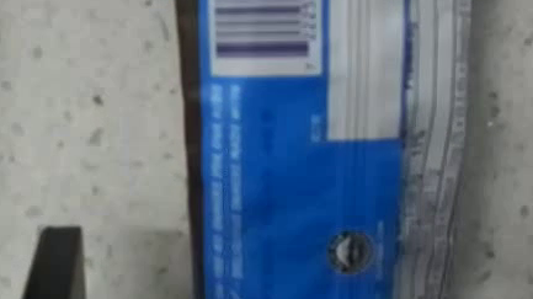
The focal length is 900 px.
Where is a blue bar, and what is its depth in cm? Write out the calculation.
Location: (304, 203)
Edge pixels: (188, 177), (463, 162)
Size in pixels = √((463 - 188)² + (177 - 162)²) = 275 px
Real size ≈ 4.9 cm
Distance from the camera = focal length · real size / size in pixels = 900 · 4.9 / 275 = 16.0 cm
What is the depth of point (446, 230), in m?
0.167
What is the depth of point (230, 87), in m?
0.153
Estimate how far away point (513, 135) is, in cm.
17.2
